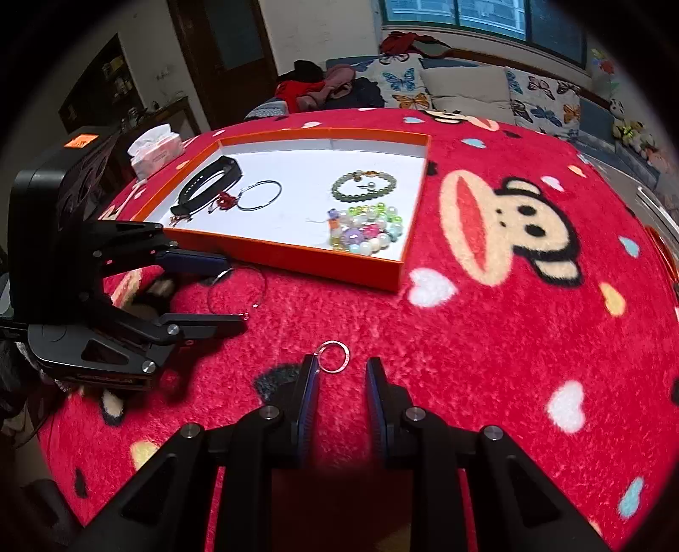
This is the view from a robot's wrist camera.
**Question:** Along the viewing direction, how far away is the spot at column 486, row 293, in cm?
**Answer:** 14.9

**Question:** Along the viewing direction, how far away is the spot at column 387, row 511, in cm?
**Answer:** 8.7

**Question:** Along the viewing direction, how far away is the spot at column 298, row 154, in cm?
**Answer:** 28.5

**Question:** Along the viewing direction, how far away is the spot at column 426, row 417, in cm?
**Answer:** 7.5

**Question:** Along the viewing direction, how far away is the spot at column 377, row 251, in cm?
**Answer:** 17.9

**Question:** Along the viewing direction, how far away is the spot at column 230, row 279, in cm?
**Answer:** 18.7

